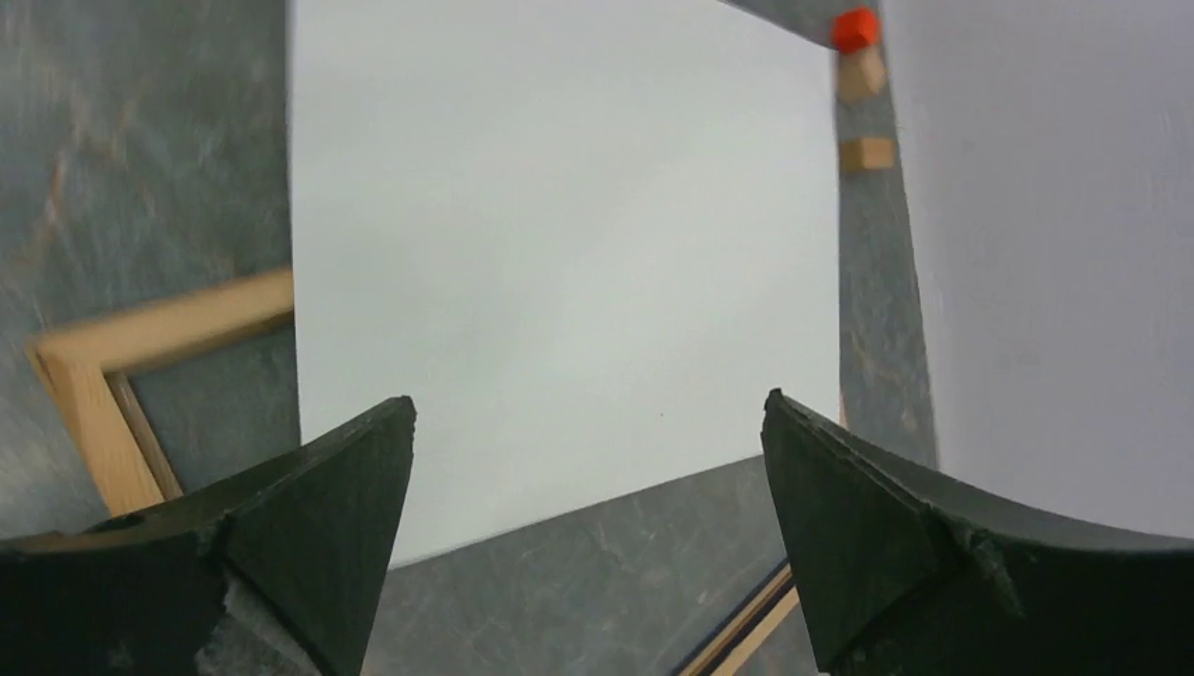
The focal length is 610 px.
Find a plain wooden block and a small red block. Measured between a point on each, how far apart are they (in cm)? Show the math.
Plain wooden block: at (859, 66), depth ~ 48.3 cm
Small red block: at (856, 27), depth ~ 49.0 cm
Difference across the image ~ 3.5 cm
Depth difference = 49.0 - 48.3 = 0.7 cm
Straight-line distance = sqrt(difference across the image**2 + depth difference**2) = sqrt(3.5**2 + 0.7**2) = 3.6 cm
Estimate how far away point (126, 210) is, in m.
0.222
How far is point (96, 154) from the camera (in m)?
0.217
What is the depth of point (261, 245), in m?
0.249
